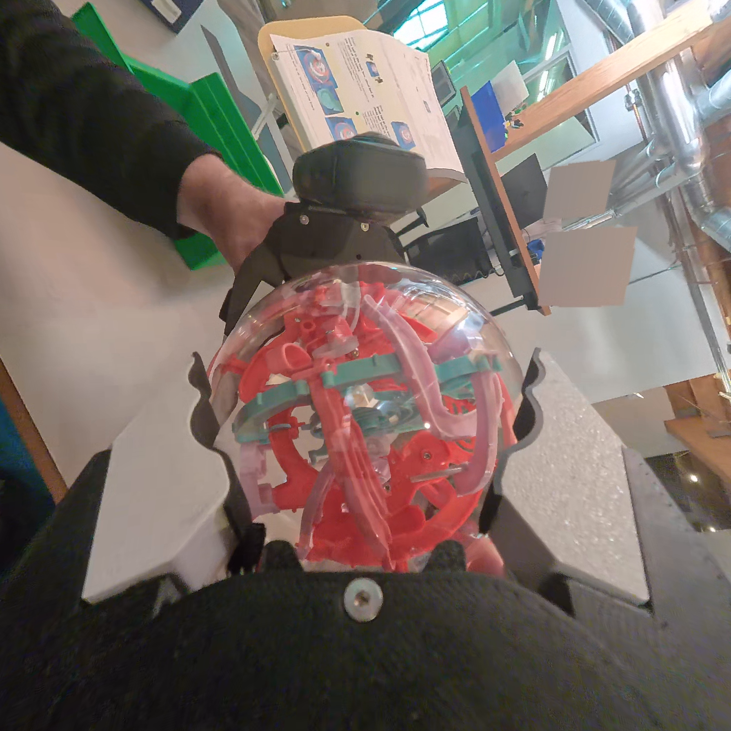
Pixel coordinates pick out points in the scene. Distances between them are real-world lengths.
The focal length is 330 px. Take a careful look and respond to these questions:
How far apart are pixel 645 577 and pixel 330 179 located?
16.2 centimetres

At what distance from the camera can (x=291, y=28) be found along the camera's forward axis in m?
0.613

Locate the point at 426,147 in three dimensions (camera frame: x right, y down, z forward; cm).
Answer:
(13.2, -47.0, 72.2)

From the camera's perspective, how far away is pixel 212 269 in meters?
0.523

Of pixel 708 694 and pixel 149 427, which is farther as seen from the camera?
pixel 149 427

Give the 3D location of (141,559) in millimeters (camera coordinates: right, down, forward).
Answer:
(-39, 34, 57)

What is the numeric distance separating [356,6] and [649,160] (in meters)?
2.804

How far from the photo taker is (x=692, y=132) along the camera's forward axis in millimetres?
2309

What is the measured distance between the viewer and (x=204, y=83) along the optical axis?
551 mm

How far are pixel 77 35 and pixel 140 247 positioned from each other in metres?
0.242

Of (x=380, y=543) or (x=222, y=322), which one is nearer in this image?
(x=380, y=543)

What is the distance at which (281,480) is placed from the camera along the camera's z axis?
12.5cm

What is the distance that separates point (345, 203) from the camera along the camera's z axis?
142 mm

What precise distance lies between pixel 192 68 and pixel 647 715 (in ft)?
3.187

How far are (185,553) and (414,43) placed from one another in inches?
206.26

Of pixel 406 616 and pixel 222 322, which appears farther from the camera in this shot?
pixel 222 322

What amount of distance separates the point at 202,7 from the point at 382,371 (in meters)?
1.149

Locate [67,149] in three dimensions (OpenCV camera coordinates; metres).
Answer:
(-0.202, -0.146, 0.227)

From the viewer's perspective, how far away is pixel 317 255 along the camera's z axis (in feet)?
0.695

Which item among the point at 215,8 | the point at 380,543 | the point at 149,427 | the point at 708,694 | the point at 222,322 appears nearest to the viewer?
the point at 708,694

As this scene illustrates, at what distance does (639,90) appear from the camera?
2520 mm

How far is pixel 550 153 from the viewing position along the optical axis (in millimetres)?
3572

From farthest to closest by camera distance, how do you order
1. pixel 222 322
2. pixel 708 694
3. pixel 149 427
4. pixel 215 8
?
pixel 215 8, pixel 222 322, pixel 149 427, pixel 708 694
